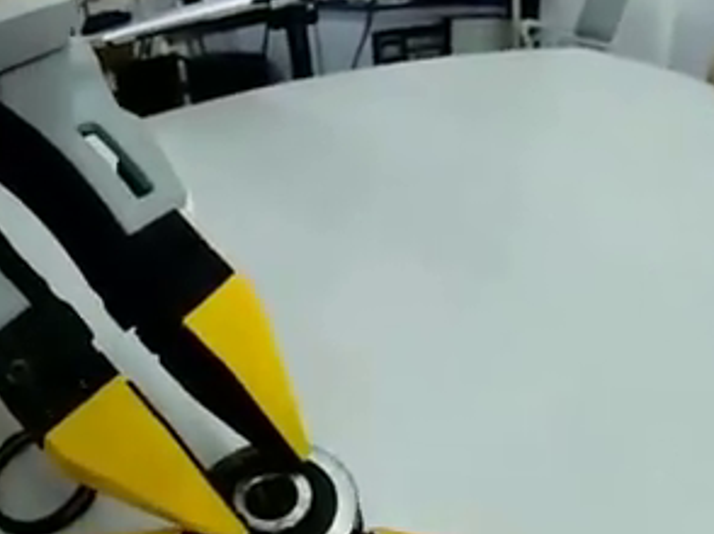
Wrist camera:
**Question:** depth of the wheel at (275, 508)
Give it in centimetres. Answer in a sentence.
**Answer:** The depth at the wheel at (275, 508) is 11.4 centimetres.

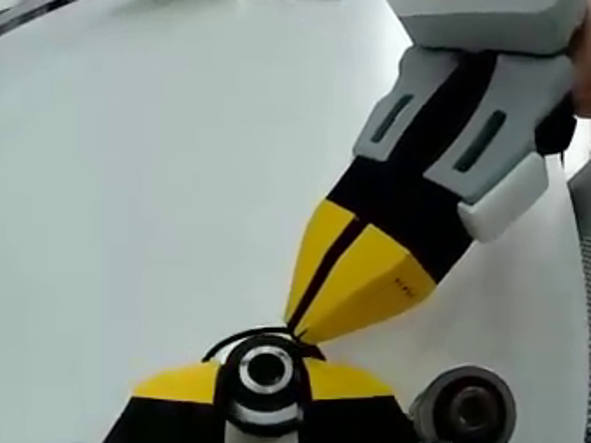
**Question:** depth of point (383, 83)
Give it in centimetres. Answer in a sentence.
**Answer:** The depth at point (383, 83) is 33.4 centimetres.

